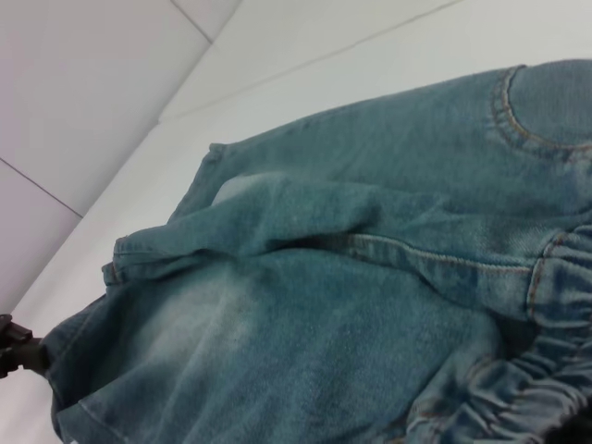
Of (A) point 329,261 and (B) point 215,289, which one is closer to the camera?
(A) point 329,261

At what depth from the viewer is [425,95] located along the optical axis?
1.240ft

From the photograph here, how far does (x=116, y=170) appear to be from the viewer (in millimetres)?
939

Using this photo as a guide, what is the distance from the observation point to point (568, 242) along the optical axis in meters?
0.224

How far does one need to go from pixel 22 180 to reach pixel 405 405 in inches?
30.52

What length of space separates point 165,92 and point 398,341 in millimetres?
828

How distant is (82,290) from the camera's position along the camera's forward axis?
66.9 centimetres

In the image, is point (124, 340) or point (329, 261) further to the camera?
point (124, 340)

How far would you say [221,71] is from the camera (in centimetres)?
87.3

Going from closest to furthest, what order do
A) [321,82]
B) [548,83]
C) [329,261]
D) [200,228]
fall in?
[548,83] < [329,261] < [200,228] < [321,82]

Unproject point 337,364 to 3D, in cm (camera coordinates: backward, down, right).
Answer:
(-29.1, 7.3, 1.8)

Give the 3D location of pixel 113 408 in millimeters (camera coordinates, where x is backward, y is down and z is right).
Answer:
(-408, 134, -136)

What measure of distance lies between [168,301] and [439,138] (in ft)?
0.900

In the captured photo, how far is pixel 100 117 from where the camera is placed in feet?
3.020

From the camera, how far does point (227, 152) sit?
61.3 centimetres

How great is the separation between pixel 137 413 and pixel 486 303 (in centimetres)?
26.6

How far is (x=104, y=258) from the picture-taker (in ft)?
2.264

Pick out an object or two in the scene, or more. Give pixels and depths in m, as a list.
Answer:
- waist (555, 278): 0.221 m
